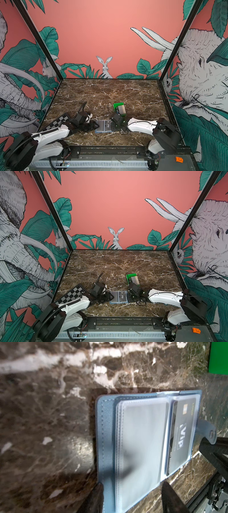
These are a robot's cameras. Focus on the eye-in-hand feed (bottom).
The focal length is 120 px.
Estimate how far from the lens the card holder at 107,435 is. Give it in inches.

3.5 inches

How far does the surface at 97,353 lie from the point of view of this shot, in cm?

7.7 centimeters

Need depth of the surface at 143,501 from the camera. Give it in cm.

14.8 centimeters

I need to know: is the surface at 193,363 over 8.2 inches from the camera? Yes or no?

No

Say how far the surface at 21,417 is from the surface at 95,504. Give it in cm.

6.0 centimeters

